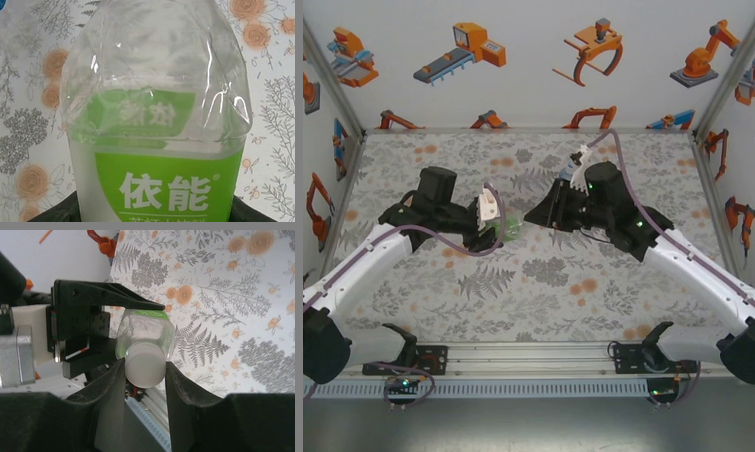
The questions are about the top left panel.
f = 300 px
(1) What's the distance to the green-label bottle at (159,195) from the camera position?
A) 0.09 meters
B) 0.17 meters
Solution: A)
